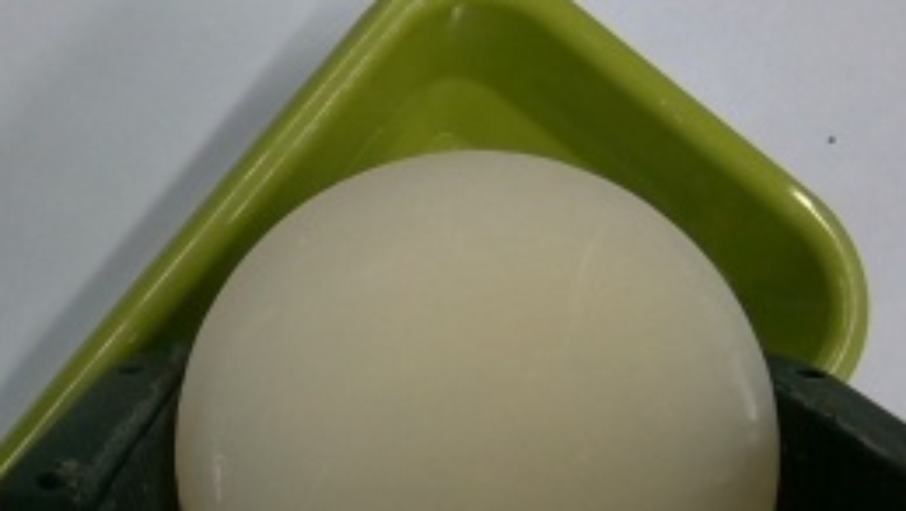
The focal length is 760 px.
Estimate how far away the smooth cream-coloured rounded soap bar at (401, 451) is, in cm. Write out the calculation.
Physical size: about 6.2 cm
Opposite edges: (180, 451), (774, 451)
Apparent size = 774 - 180 = 594 px
Distance = focal length * physical size / apparent size = 760 * 6.2 / 594 = 7.9 cm
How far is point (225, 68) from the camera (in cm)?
14.3
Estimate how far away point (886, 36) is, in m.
0.169
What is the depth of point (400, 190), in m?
0.079
